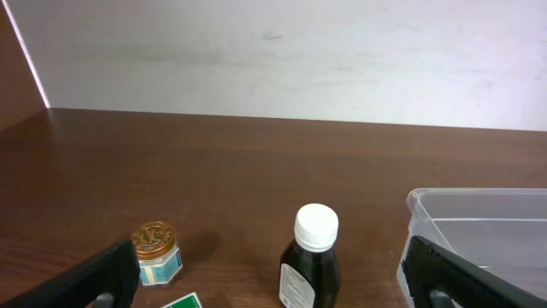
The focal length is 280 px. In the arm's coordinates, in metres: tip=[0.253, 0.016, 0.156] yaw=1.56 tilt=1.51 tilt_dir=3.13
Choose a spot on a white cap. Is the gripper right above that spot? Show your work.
White cap: pixel (316, 226)
Spot straight below the gripper: below the picture
Error right in the picture ≈ 0.030 m
Error up in the picture ≈ 0.071 m
Picture right, in the arm's axes = (cos(yaw), sin(yaw)) = (cos(1.56), sin(1.56)) = (0.011, 1.000)
Picture up, in the arm's axes = (-sin(yaw), cos(yaw)) = (-1.000, 0.011)
Move = error right × picture right + error up × picture up = 0.030 × (0.011, 1.000) + 0.071 × (-1.000, 0.011) = (-0.071, 0.031) m
Goal = tip + move = (0.253, 0.016) + (-0.071, 0.031) = (0.182, 0.047) m
Distance to move = √((-0.071)² + 0.031²) = 0.077 m
Lined up (within 0.02 m)? 0.077 ≥ 0.02, so no
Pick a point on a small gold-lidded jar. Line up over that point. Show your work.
Small gold-lidded jar: pixel (157, 253)
Spot straight below the gripper: below the picture
Error right in the picture ≈ -0.098 m
Error up in the picture ≈ 0.099 m
Picture right, in the arm's axes = (cos(yaw), sin(yaw)) = (cos(1.56), sin(1.56)) = (0.011, 1.000)
Picture up, in the arm's axes = (-sin(yaw), cos(yaw)) = (-1.000, 0.011)
Move = error right × picture right + error up × picture up = -0.098 × (0.011, 1.000) + 0.099 × (-1.000, 0.011) = (-0.100, -0.097) m
Goal = tip + move = (0.253, 0.016) + (-0.100, -0.097) = (0.153, -0.081) m
Distance to move = √((-0.100)² + (-0.097)²) = 0.139 m
Lined up to begin with (within 0.02 m)? 0.139 ≥ 0.02, so no
